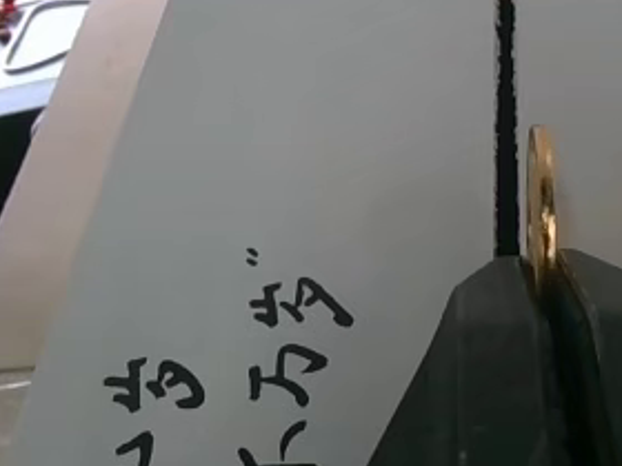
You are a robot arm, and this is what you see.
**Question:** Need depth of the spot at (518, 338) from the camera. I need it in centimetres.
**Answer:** The depth is 7.5 cm.

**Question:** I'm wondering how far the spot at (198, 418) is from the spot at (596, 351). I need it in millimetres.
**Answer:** About 49 mm.

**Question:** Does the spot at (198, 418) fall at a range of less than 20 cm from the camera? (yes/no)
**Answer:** yes

